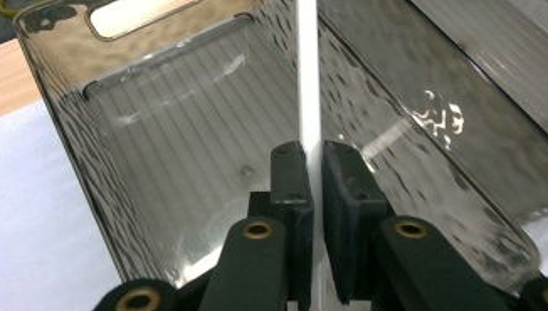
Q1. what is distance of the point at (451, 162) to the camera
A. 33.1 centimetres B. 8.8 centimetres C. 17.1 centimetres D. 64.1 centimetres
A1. C

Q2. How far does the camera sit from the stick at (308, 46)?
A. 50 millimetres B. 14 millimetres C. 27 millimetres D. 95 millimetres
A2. D

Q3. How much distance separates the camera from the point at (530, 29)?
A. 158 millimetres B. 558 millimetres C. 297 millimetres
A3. C

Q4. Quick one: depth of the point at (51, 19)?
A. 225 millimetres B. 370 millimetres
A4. A

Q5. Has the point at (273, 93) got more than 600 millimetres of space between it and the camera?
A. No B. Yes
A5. A

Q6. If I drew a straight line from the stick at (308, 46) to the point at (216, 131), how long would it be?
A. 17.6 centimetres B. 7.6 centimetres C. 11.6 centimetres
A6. A

